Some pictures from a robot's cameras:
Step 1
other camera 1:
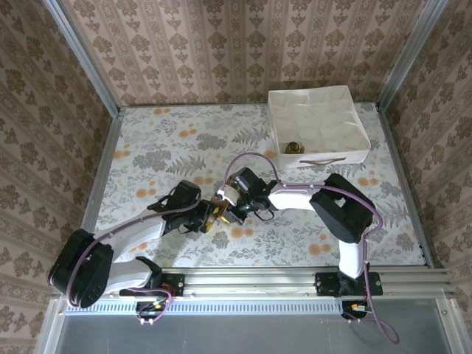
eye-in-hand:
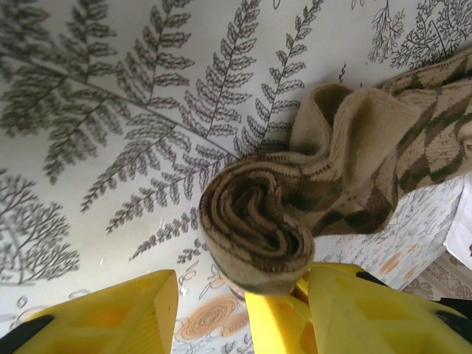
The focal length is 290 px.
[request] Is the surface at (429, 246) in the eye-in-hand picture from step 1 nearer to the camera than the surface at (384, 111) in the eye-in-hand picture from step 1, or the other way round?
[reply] surface at (384, 111) in the eye-in-hand picture from step 1
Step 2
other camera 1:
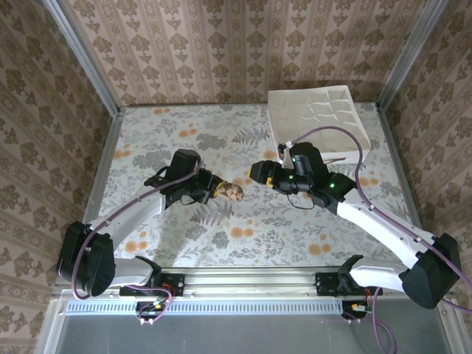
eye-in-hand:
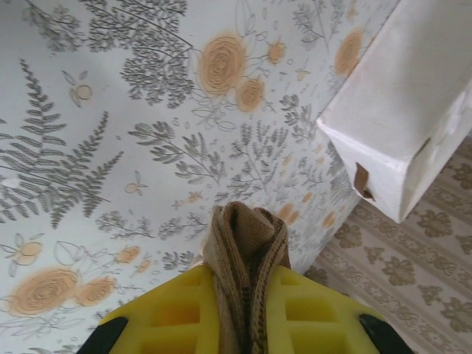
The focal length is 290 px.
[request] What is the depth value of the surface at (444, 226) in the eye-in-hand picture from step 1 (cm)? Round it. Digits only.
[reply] 43
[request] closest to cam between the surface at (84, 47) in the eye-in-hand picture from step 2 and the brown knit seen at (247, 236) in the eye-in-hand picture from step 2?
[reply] brown knit seen at (247, 236) in the eye-in-hand picture from step 2
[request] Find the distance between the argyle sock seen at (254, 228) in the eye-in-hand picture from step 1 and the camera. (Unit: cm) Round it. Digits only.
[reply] 9
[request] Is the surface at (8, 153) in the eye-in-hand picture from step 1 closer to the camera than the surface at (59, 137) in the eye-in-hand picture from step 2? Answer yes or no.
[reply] Yes
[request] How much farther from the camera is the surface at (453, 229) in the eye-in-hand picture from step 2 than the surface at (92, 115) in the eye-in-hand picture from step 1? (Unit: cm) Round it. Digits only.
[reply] 58
